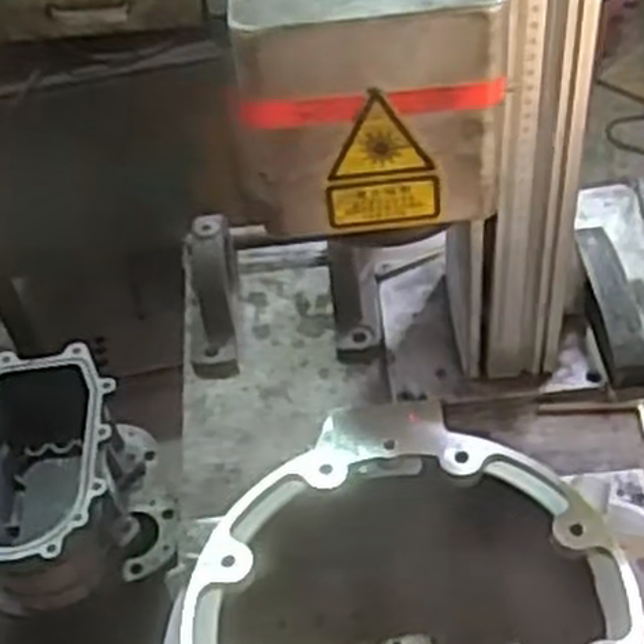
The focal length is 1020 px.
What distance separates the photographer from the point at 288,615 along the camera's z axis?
682mm

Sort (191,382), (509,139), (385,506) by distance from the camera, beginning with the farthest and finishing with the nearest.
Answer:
(191,382) → (385,506) → (509,139)

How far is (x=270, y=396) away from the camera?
838 millimetres

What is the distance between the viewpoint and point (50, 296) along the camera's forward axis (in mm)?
1851

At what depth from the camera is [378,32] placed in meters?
0.366

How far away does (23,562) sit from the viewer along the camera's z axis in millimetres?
1027

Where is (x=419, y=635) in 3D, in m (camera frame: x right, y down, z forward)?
(0.066, 0.210, 0.667)

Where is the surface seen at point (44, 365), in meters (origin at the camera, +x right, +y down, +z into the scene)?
(-0.313, 0.051, 1.174)

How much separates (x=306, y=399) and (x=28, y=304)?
1106 mm

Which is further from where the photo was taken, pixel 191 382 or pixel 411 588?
pixel 191 382

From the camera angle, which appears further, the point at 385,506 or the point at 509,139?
the point at 385,506

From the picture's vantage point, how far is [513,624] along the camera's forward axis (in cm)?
66.8

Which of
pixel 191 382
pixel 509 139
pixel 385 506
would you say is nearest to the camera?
pixel 509 139

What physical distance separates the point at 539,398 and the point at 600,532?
0.246 metres

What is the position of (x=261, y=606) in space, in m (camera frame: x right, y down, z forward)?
(-0.042, 0.195, 0.686)

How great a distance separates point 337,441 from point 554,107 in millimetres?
243

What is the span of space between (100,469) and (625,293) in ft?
1.892

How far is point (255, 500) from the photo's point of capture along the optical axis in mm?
606

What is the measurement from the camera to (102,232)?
74.72 inches

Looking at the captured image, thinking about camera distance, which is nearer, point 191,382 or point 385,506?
point 385,506

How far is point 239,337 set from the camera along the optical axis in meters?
0.889

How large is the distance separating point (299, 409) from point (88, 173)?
1131 millimetres

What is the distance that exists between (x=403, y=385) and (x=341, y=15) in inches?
18.94
